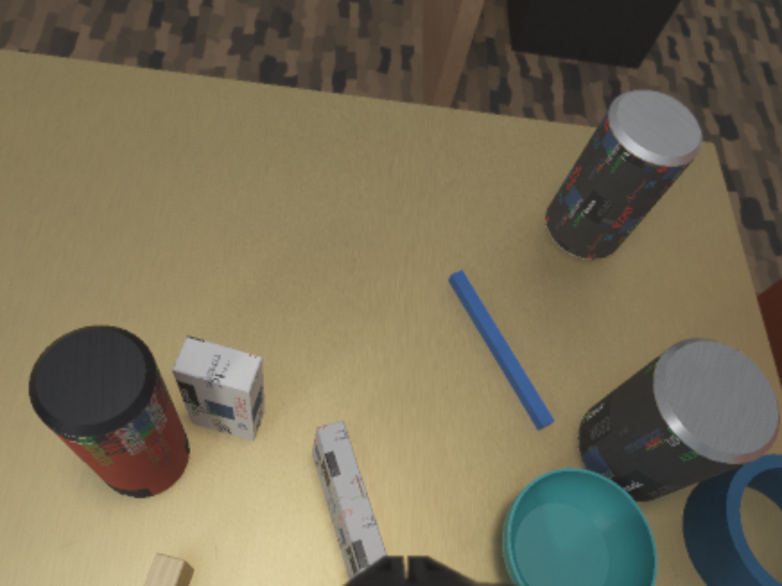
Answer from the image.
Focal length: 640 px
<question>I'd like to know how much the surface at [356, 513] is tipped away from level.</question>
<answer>approximately 1°</answer>
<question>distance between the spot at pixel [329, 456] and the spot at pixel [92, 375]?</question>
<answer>approximately 0.13m</answer>
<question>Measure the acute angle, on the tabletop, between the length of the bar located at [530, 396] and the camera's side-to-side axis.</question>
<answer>approximately 63°</answer>
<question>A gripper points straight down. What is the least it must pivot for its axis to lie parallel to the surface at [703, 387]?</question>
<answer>approximately 90°</answer>
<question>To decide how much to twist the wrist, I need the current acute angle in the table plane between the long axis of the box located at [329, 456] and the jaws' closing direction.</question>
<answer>approximately 71°</answer>
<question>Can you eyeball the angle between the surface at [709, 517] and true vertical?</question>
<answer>approximately 0°</answer>
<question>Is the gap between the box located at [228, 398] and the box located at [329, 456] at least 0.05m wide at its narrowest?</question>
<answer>no</answer>
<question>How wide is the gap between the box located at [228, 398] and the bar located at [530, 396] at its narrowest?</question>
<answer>approximately 0.17m</answer>
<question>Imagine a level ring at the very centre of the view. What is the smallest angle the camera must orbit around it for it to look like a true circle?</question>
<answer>approximately 31°</answer>
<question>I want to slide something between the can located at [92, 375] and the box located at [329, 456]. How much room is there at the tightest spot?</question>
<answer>approximately 0.08m</answer>
